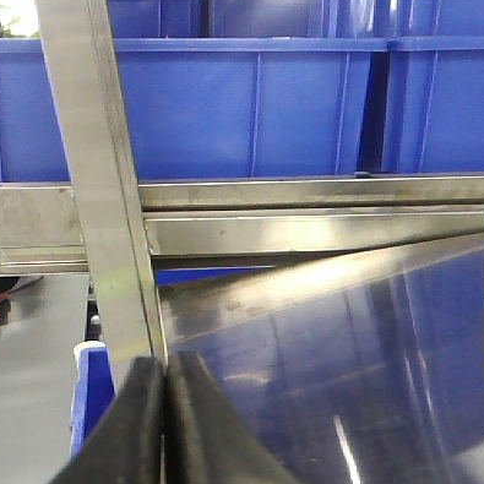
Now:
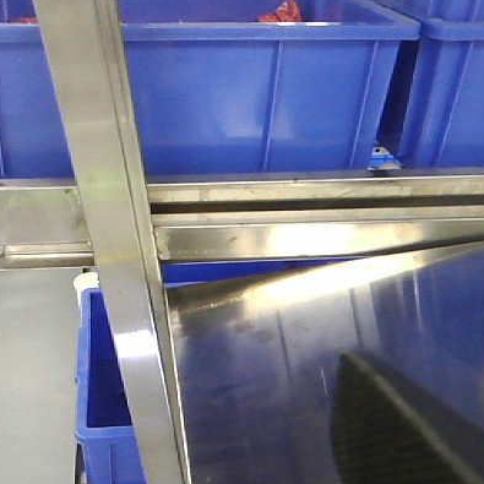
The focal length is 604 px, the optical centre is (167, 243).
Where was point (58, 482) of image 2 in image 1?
out of view
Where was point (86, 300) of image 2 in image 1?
[84, 358]
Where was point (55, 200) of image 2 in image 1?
[50, 199]
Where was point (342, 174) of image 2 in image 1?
[328, 176]
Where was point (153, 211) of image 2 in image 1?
[144, 209]
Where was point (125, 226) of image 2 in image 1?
[116, 215]
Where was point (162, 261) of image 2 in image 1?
[153, 258]
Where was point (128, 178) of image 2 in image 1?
[118, 165]
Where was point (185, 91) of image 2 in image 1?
[174, 102]
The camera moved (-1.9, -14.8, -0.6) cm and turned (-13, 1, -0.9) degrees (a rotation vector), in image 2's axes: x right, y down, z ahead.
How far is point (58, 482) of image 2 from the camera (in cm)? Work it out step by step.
In image 1: out of view, so can't triangulate
Depth: about 139.0 cm
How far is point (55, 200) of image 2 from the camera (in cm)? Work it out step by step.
In image 1: (50, 199)
Lens distortion: small
With the camera's turn undone = (50, 199) rotated by (13, -1, 0.9) degrees = (35, 54)
Disparity in y = 54 - 200 = -146 px
Pixels from centre = 54 - 243 = -189 px
Depth = (focal length * move down - pixels from centre * move ahead) / disparity = (604 * (-14.8) - (-189) * (-0.6)) / (-146) = (-8939.2 - 113.4) / (-146) = -9052.6 / (-146) = 62.0 cm
